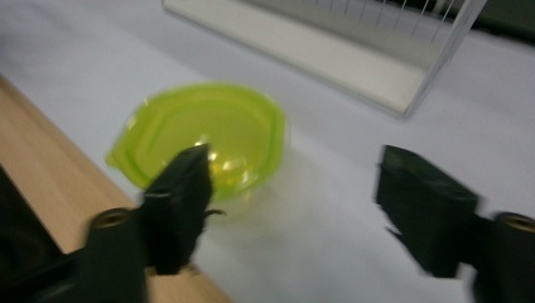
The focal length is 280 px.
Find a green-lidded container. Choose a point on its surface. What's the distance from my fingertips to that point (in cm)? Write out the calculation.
Where the fingertips would meet: pixel (288, 167), depth ~ 11.2 cm
Green-lidded container: pixel (208, 135), depth ~ 18.0 cm
Ahead = object depth - fingertip depth = 18.0 - 11.2 = 6.8 cm
Right of the fingertips ~ -4.7 cm
Down from the fingertips ~ -1.7 cm
Straight-line distance = sqrt(ahead**2 + right**2 + down**2) = sqrt(6.8**2 + (-4.7)**2 + (-1.7)**2) = 8.4 cm
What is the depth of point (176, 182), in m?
0.07
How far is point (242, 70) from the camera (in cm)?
33.2
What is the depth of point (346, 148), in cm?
25.4
